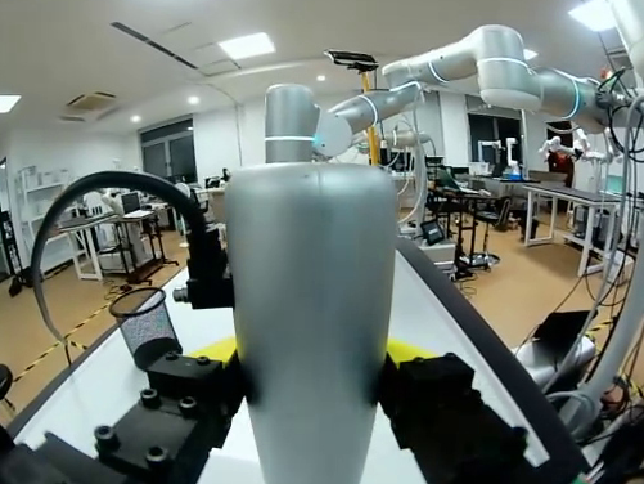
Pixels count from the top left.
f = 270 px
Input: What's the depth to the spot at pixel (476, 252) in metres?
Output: 2.50m
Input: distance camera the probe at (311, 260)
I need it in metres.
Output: 0.07m
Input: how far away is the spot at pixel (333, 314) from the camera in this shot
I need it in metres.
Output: 0.07m
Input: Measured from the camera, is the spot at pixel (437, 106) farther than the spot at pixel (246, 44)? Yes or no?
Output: Yes
